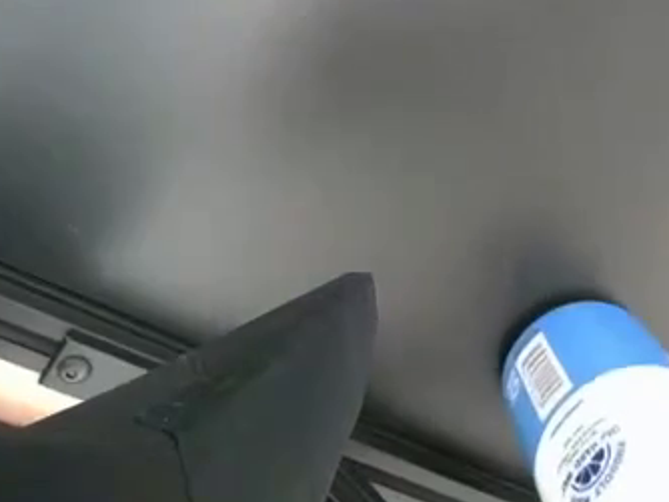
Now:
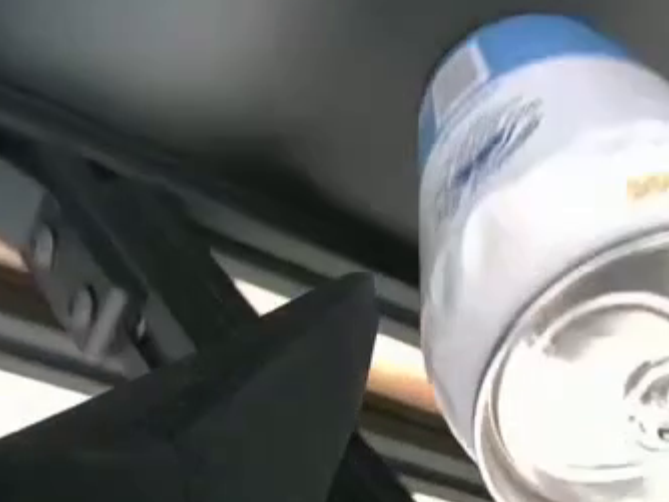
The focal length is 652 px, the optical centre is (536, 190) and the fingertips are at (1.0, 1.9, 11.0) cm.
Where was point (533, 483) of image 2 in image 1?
out of view
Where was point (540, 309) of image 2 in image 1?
out of view
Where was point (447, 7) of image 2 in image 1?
[513, 292]
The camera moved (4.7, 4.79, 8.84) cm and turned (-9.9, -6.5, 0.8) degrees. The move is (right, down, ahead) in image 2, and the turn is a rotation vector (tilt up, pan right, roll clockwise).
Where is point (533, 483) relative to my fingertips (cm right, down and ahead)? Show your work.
Same point in image 1: out of view, so can't triangulate
Depth ≈ 9.1 cm
Right of the camera = (x − centre x) × depth ÷ focal length = (533 − 536) × 9.1 ÷ 652 = 0.0 cm
Down from the camera = (y − centre y) × depth ÷ focal length = (483 − 190) × 9.1 ÷ 652 = 4.1 cm
Offset = (right, down, depth) − fingertips = (0.0, 4.1, 9.1) − (1.0, 1.9, 11.0) = (-1.0, 2.2, -1.9) cm
Between the fingers? maybe
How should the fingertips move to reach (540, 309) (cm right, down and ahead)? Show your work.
Same point in image 1: out of view, so can't triangulate
Depth ≈ 7.9 cm
Right of the camera = (x − centre x) × depth ÷ focal length = (540 − 536) × 7.9 ÷ 652 = 0.0 cm
Down from the camera = (y − centre y) × depth ÷ focal length = (309 − 190) × 7.9 ÷ 652 = 1.4 cm
Offset = (right, down, depth) − fingertips = (0.0, 1.4, 7.9) − (1.0, 1.9, 11.0) = (-1.0, -0.5, -3.1) cm
Between the fingers? maybe
